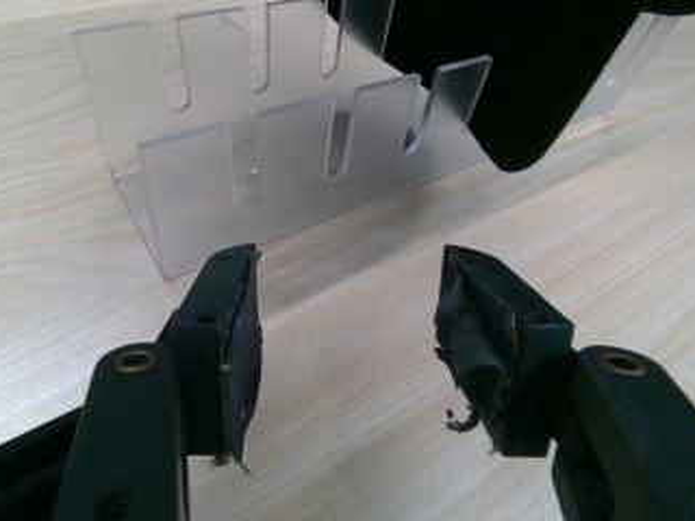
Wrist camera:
distance the rack at (285, 140) and pixel (548, 29)
Give it in cm. It may not be in the frame, in which case answer NOT_FOUND. 9.9 cm.
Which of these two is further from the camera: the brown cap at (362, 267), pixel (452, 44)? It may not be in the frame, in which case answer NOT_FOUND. NOT_FOUND
